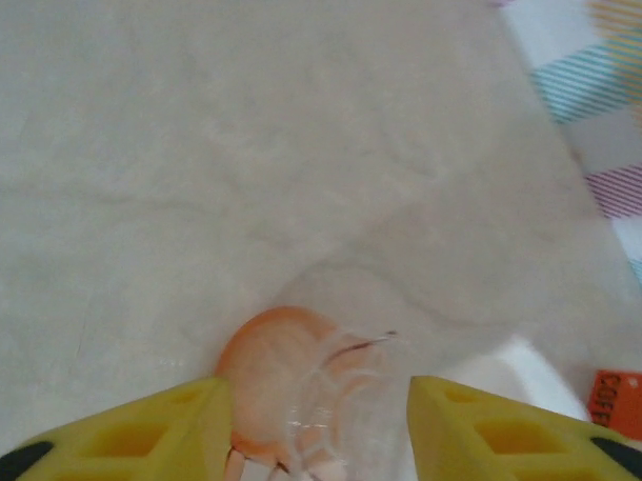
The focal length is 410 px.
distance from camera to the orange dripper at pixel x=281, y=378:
29.3 centimeters
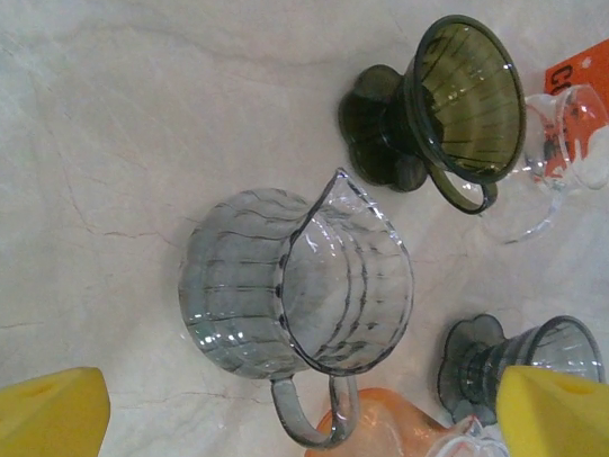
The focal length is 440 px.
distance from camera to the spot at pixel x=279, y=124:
29.3 centimeters
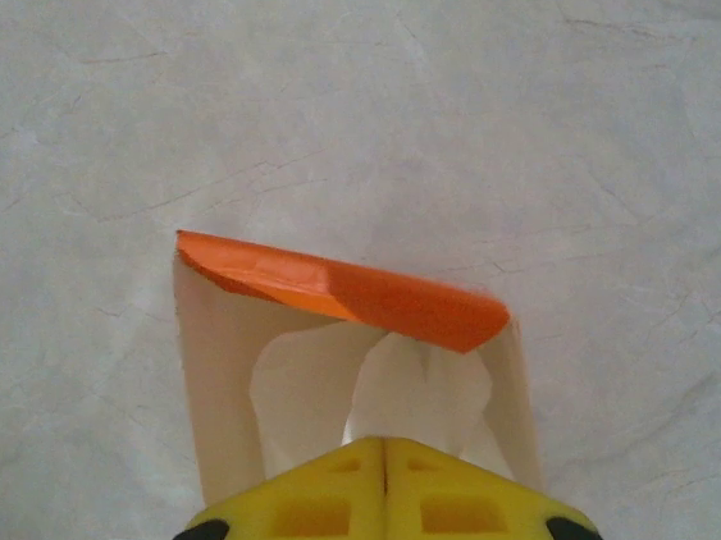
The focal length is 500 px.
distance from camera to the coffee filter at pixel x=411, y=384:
19.7 centimeters
